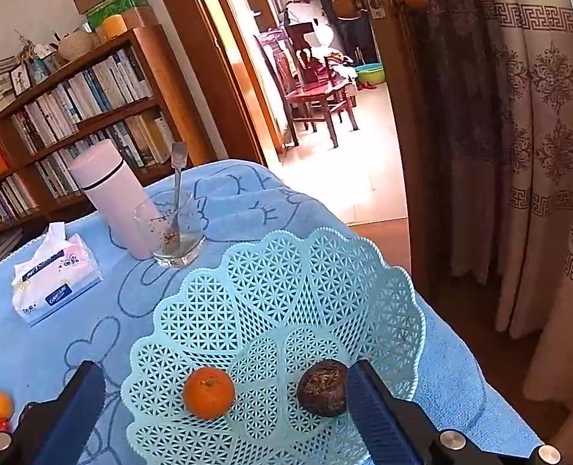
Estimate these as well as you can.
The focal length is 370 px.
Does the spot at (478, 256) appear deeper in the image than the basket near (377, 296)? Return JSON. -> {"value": true}
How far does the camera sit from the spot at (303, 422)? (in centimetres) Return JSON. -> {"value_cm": 22.9}
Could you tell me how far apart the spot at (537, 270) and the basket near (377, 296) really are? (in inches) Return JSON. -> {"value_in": 30.1}
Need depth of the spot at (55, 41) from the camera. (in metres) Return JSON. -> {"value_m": 1.104}
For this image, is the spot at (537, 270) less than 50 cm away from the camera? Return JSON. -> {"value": false}
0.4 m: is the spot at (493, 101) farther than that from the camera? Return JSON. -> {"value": true}
